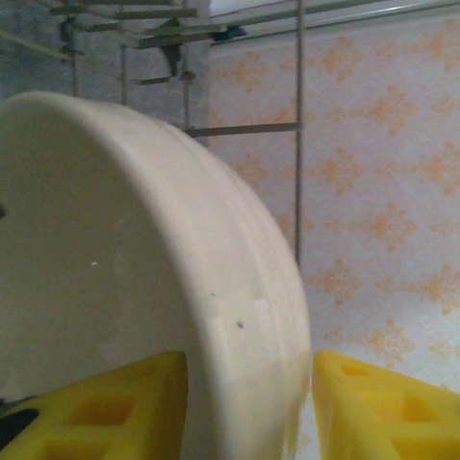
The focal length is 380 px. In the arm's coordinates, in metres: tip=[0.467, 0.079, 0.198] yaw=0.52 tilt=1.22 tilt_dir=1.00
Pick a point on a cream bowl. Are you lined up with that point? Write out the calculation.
Cream bowl: at (102, 260)
Where the gripper would land, going straight down: (251, 369)
Gap right in the picture ~ 0.031 m (measured parallel to the ground, though from here the point appears left of the landing spot)
Gap up in the picture ~ 0.022 m
Picture right, in the arm's axes = (cos(yaw), sin(yaw)) = (cos(0.52), sin(0.52)) = (0.868, 0.497)
Picture up, in the arm's axes = (-sin(yaw), cos(yaw)) = (-0.497, 0.868)
Move = gap right * picture right + gap up * picture up = 0.031 * (0.868, 0.497) + 0.022 * (-0.497, 0.868) = (0.016, 0.035) m
Goal = tip + move = (0.467, 0.079) + (0.016, 0.035) = (0.483, 0.114) m
Length of the move = sqrt(0.016**2 + 0.035**2) = 0.038 m
Lined up (within 0.02 m)? 0.038 >= 0.02, so no
